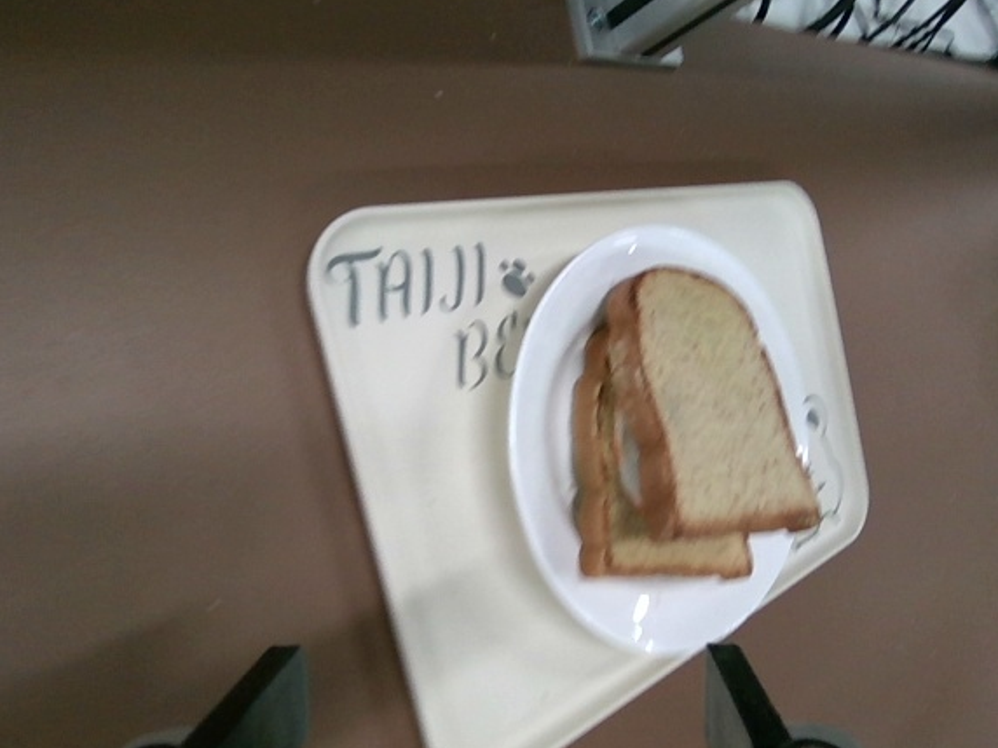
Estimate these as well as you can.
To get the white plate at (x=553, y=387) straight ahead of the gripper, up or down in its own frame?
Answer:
Move the gripper up.
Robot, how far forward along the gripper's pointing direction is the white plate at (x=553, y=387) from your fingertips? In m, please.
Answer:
I'd say 0.194 meters.
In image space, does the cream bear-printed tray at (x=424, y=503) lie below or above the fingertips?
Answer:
The cream bear-printed tray at (x=424, y=503) appears above the fingertips in the camera image.
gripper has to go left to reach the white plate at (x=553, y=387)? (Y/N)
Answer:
N
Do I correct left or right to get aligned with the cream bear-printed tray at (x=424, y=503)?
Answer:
Should be left.
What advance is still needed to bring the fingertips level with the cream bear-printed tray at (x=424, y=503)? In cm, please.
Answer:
Roughly 13.9 centimeters ahead of the tips.
